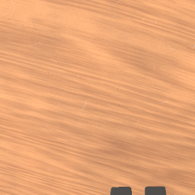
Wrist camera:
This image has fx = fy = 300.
The image puts the point at (157, 94) at a depth of 19.3 centimetres.
The point at (6, 42) appears at a camera distance of 19.3 centimetres.
The actual distance between the point at (132, 88) and the point at (31, 24) is close to 7.6 centimetres.
The distance between the lens and the point at (189, 14) is 17.2 centimetres.
